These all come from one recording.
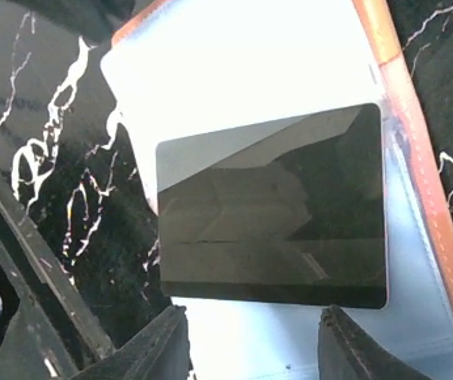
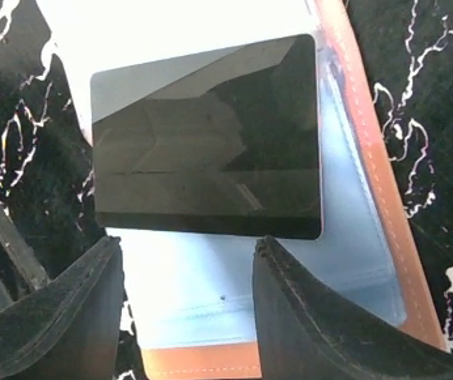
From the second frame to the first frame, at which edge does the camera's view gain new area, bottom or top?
top

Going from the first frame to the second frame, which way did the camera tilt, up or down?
down

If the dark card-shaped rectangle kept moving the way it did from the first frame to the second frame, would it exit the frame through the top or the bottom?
the top

